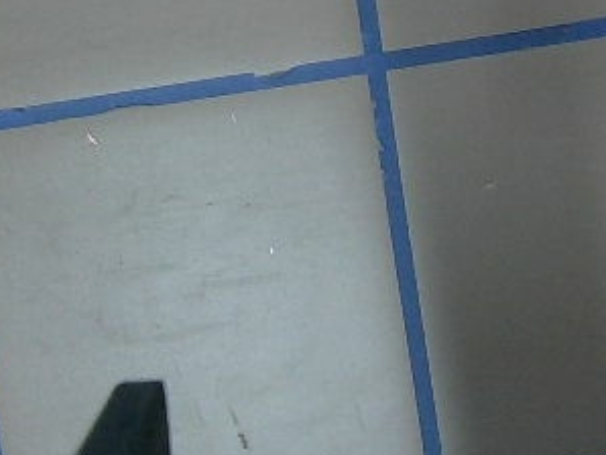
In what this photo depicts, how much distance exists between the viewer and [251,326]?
0.518 meters

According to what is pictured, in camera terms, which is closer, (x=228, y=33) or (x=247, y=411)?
(x=228, y=33)

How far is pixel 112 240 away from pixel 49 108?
3.01 inches

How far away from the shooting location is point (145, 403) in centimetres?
13.9

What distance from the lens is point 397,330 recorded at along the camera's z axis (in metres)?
0.511

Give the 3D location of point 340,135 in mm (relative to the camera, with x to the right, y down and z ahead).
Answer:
(20, -48, 496)

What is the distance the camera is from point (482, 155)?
1.611ft

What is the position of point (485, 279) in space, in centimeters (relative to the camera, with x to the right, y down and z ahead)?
(9.7, 2.8, 50.2)

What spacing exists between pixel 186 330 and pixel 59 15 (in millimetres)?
178

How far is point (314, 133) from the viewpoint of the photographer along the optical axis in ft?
1.630

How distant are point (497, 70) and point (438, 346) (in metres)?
0.151

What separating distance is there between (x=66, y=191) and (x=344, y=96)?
6.12 inches

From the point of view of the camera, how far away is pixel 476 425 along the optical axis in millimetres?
517

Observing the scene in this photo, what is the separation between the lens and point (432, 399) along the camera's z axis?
0.516 m

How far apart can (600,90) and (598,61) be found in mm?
15

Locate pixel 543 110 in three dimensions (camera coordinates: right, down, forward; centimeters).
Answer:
(12.5, -6.1, 48.4)

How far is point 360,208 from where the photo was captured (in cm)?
50.2

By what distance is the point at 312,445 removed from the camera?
52.7 cm

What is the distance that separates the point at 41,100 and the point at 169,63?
0.070m

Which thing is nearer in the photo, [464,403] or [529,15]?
[529,15]
